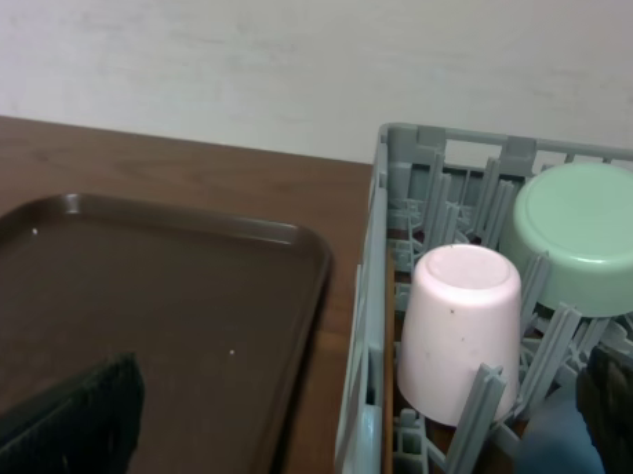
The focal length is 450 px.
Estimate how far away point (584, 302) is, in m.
0.29
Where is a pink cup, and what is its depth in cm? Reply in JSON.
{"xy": [462, 310], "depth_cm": 22.5}
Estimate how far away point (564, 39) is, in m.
0.52
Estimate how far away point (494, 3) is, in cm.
51.1
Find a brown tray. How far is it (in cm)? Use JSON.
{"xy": [91, 279], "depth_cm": 36.2}
